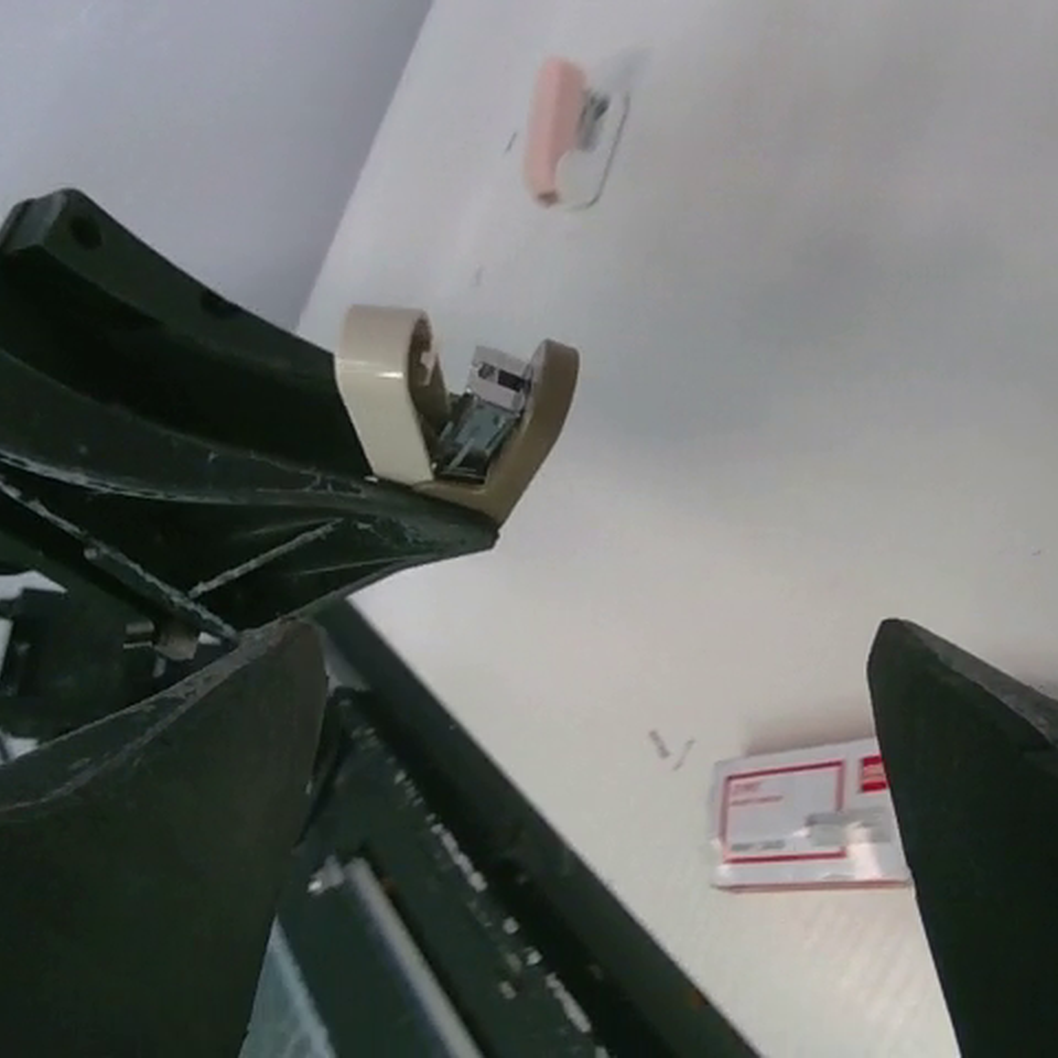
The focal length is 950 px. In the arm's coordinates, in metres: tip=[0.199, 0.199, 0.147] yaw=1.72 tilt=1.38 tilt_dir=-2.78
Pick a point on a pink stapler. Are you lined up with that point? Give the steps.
Pink stapler: at (576, 115)
Where the gripper would land if lowered straight down: (1028, 741)
Gap right in the picture ≈ -0.156 m
Gap up in the picture ≈ 0.317 m
Picture right, in the arm's axes = (cos(yaw), sin(yaw)) = (cos(1.72), sin(1.72)) = (-0.149, 0.989)
Picture up, in the arm's axes = (-sin(yaw), cos(yaw)) = (-0.989, -0.149)
Move = gap right * picture right + gap up * picture up = -0.156 * (-0.149, 0.989) + 0.317 * (-0.989, -0.149) = (-0.290, -0.202) m
New position = tip + move = (0.199, 0.199) + (-0.290, -0.202) = (-0.091, -0.003) m
Length of the move = sqrt((-0.290)^2 + (-0.202)^2) = 0.353 m
Lined up (within 0.02 m)? 0.353 >= 0.02, so no
